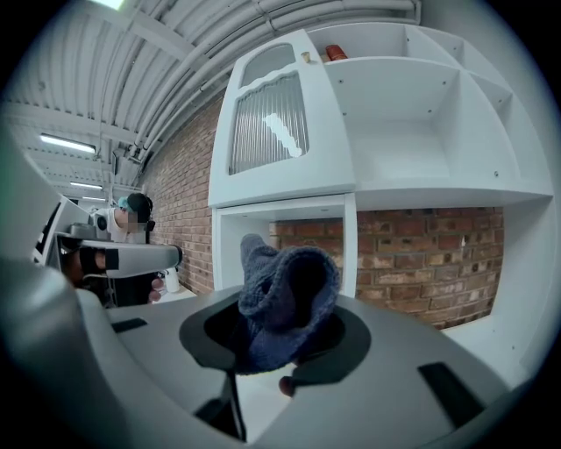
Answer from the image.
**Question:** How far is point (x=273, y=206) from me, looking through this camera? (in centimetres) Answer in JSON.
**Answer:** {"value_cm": 22.9}

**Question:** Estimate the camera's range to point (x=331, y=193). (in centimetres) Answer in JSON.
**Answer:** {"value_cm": 18.4}

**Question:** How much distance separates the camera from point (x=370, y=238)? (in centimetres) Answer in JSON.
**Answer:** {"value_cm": 40.7}

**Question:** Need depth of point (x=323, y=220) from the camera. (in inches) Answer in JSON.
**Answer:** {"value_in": 19.0}

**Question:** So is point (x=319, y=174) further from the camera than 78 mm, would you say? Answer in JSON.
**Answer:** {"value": true}

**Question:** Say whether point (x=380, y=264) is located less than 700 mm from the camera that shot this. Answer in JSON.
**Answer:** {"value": true}

